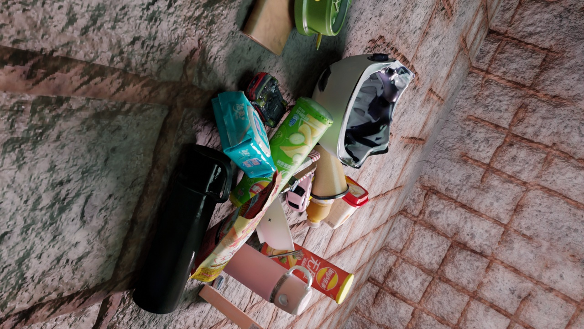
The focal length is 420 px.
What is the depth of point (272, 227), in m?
0.84
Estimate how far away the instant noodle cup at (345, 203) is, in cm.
119.6
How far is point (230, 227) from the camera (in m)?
0.60
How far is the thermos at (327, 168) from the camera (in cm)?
95.7
